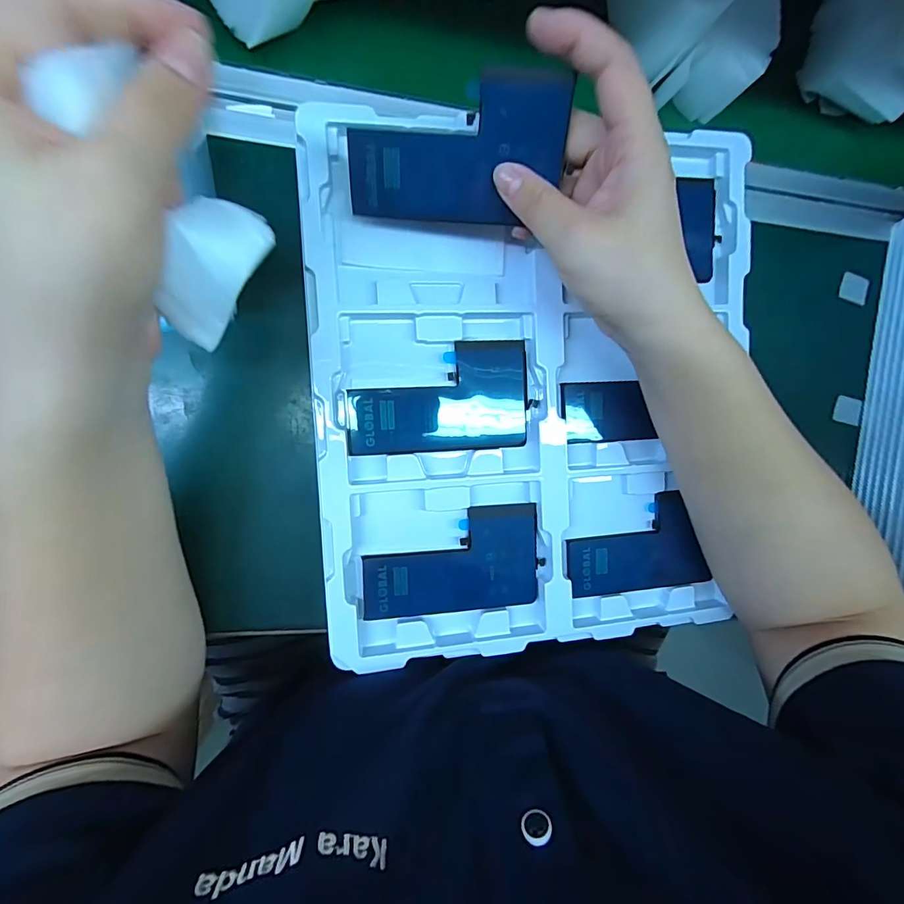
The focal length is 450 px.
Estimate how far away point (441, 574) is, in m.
0.275
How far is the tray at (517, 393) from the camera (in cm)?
27.8
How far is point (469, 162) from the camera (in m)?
0.221
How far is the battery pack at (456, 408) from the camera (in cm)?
27.1
